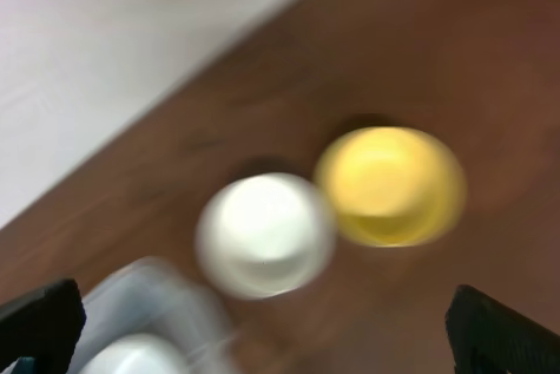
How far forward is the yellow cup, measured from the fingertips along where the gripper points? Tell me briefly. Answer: Looking down the gripper's axis, the fingertips are behind the yellow cup by 11.6 inches.
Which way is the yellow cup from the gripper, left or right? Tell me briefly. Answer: Relative to my fingers, the yellow cup is on my right.
